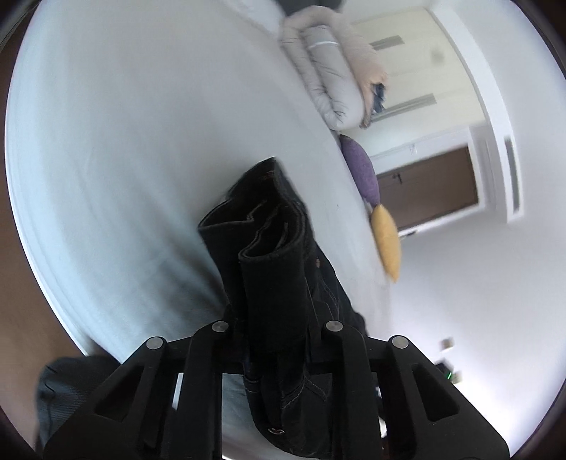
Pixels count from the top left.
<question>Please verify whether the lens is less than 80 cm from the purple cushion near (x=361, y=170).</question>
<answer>No</answer>
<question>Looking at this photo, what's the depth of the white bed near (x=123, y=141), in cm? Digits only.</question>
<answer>10.6</answer>
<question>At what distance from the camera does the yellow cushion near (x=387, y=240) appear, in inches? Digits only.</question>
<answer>42.8</answer>
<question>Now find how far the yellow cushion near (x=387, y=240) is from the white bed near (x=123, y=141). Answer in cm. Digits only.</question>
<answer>121.0</answer>
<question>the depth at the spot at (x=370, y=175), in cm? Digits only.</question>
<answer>115.0</answer>
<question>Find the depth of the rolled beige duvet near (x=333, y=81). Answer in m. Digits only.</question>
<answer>0.828</answer>
